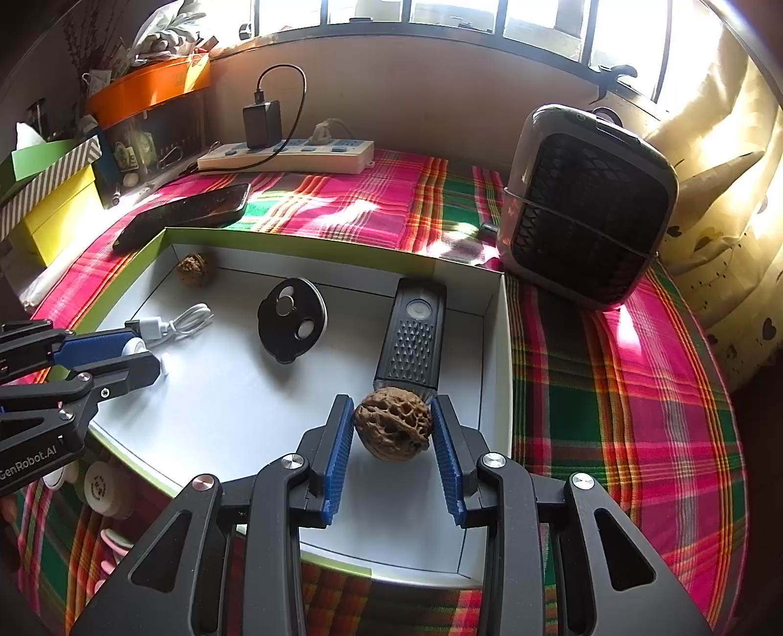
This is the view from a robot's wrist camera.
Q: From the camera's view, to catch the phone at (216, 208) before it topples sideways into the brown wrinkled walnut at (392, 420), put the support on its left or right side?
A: right
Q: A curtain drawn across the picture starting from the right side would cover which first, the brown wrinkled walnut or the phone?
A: the brown wrinkled walnut
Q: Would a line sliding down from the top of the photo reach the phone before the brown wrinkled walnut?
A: yes
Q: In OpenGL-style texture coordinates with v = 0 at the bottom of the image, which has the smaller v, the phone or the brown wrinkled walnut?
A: the brown wrinkled walnut
